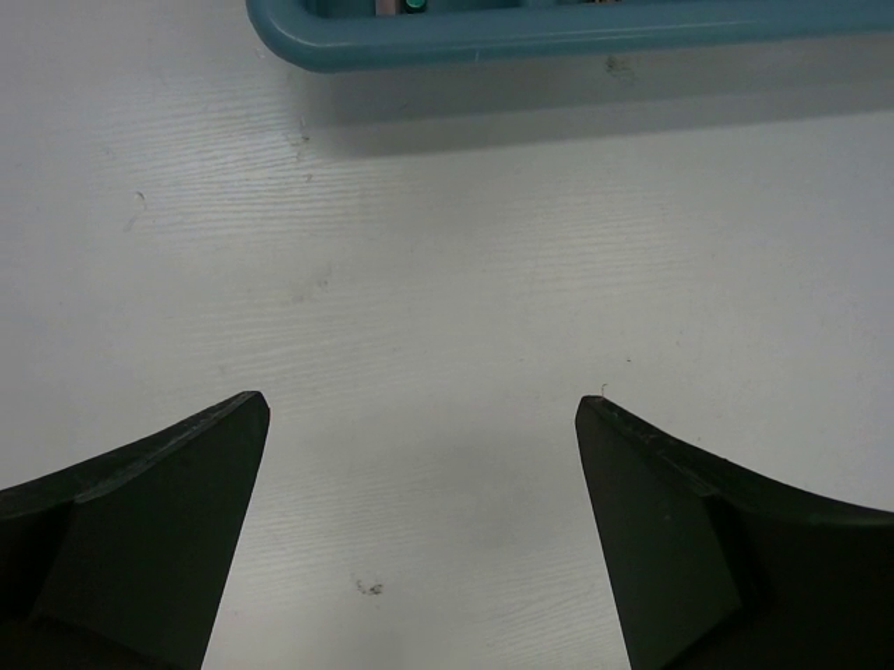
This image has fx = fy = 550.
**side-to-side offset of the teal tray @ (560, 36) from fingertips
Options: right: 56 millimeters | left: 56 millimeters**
right: 56 millimeters

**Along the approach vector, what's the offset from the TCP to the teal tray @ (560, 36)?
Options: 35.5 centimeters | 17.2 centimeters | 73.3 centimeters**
17.2 centimeters

